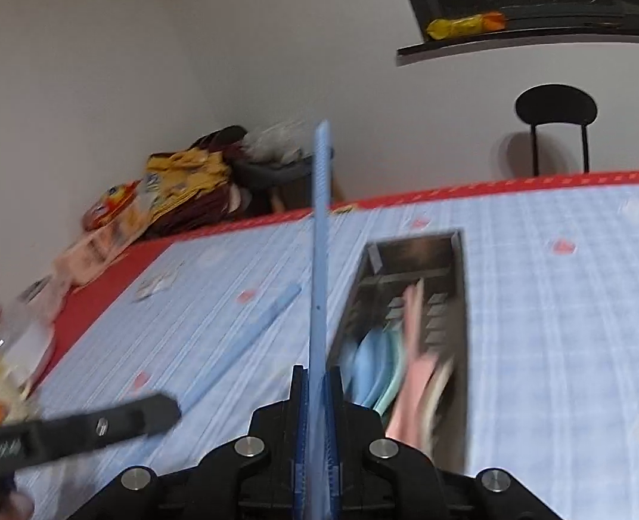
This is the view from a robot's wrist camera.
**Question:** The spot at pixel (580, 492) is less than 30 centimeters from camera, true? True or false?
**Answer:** true

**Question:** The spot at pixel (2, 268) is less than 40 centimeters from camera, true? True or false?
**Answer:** false

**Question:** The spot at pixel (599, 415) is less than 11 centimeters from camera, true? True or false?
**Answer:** false

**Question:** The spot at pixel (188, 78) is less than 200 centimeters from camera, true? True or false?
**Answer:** true

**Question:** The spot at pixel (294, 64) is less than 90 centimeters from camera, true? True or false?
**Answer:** false

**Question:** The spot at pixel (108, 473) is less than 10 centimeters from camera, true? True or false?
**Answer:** false

